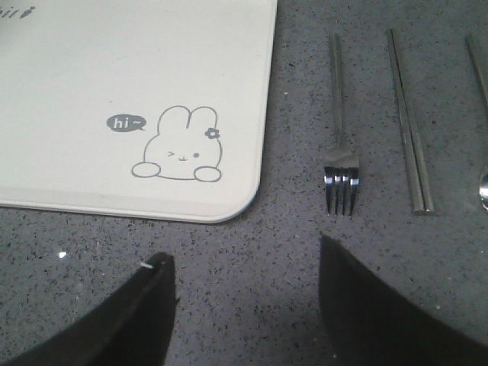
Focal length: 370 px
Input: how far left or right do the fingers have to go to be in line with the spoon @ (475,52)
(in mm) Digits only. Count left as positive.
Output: -200
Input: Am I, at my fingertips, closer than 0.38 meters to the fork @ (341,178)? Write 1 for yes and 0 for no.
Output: 1
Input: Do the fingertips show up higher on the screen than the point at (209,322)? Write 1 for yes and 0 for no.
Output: 1
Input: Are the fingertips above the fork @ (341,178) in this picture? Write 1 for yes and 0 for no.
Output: 0
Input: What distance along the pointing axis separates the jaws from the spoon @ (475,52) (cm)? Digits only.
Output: 25.2
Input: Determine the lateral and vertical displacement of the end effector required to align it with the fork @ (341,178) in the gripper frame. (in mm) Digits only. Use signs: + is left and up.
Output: (-67, -26)
